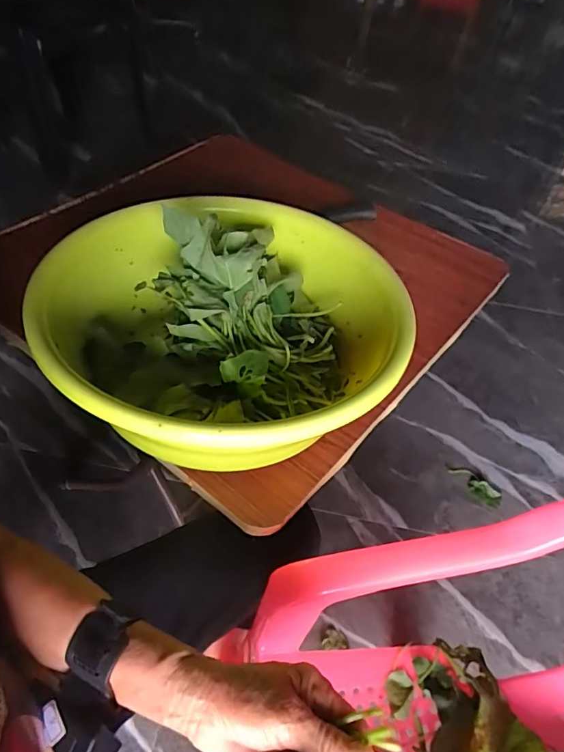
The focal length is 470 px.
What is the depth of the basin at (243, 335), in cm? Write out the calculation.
Edges: (24, 332), (417, 332)
Real span ≈ 39.5 cm
Span in pixels = 417 - 24 = 393 px
Distance = focal length × real span / span in pixels = 470 × 39.5 / 393 = 47.2 cm
